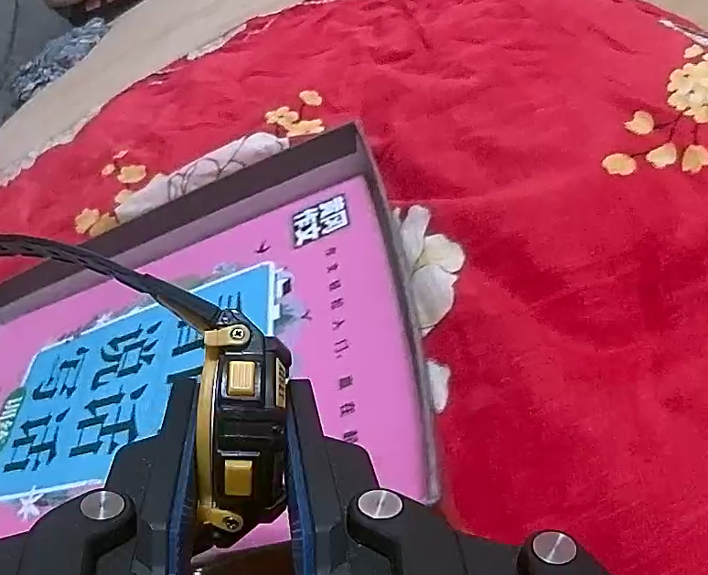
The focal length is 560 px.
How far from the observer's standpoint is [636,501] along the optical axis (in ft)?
0.455

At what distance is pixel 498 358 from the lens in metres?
0.194

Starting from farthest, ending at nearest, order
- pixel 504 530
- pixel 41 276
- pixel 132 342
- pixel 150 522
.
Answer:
pixel 41 276
pixel 132 342
pixel 504 530
pixel 150 522

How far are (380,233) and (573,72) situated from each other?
0.169 metres

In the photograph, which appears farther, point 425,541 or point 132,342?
point 132,342

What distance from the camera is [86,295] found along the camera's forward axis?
1.108ft

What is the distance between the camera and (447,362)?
7.92 inches

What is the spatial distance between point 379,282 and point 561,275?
0.251 ft

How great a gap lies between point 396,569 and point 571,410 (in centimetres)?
11.8

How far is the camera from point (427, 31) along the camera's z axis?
41.6cm

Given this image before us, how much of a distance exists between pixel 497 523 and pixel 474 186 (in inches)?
6.61

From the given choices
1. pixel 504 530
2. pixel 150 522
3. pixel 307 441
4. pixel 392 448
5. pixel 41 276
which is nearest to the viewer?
pixel 150 522

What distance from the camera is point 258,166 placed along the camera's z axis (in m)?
0.310

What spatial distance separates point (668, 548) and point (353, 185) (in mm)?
238

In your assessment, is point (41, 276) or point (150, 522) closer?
point (150, 522)

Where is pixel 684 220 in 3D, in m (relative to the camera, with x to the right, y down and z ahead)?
(0.134, -0.024, 0.198)

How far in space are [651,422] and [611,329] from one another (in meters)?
0.042

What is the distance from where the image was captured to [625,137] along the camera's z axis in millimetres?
250

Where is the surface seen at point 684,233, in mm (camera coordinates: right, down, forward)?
(132, -18, 195)

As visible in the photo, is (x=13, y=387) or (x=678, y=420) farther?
(x=13, y=387)

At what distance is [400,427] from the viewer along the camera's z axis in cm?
18.2

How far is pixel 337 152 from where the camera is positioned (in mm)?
307

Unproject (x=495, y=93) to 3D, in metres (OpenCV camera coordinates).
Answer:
(0.090, -0.115, 0.325)
